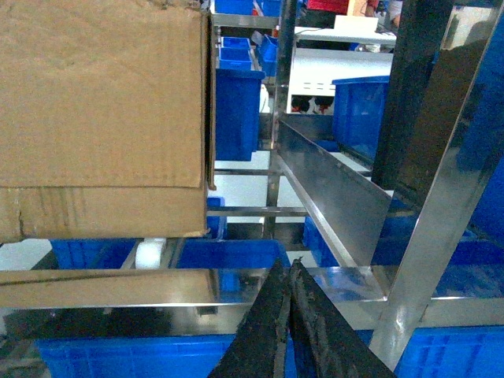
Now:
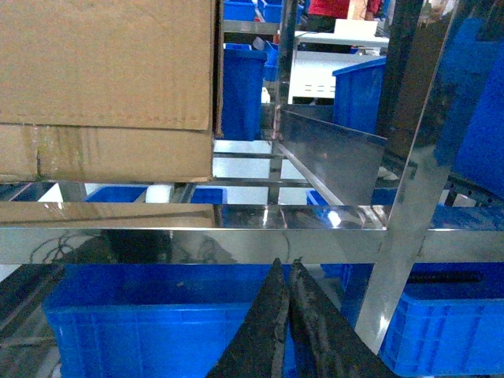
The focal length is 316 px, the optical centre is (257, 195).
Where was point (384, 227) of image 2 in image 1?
[385, 298]
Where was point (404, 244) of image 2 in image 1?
[406, 312]
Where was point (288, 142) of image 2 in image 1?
[287, 154]
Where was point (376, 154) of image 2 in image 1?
[380, 208]
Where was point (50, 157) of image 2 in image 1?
[33, 218]
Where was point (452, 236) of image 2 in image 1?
[456, 304]
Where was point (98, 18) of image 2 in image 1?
[80, 77]
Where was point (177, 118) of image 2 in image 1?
[167, 176]
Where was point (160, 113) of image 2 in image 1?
[149, 172]
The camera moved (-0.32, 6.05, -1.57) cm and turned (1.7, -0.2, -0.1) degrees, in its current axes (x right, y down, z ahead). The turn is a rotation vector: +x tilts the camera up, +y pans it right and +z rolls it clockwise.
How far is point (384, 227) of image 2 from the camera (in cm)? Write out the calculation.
In image 1: (385, 298)
Lens distortion: small
Corrected for the turn = (385, 298) rotated by (-1.7, 0.2, 0.1) degrees = (387, 309)
Shift in y = 309 - 227 = 82 px
Pixels from centre = 309 - 195 = 114 px
Depth = (focal length * move down - pixels from centre * move ahead) / shift = (316 * 6.05 - 114 * (-1.57)) / 82 = (1911.8 - (-178.98)) / 82 = 2090.78 / 82 = 25.5 cm
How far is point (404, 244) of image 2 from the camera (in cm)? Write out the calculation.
In image 1: (406, 312)
Lens distortion: small
Corrected for the turn = (406, 312) rotated by (-1.7, 0.2, 0.1) degrees = (409, 323)
Shift in y = 323 - 244 = 79 px
Pixels from centre = 323 - 195 = 128 px
Depth = (focal length * move down - pixels from centre * move ahead) / shift = (316 * 6.05 - 128 * (-1.57)) / 79 = (1911.8 - (-200.96)) / 79 = 2112.76 / 79 = 26.7 cm
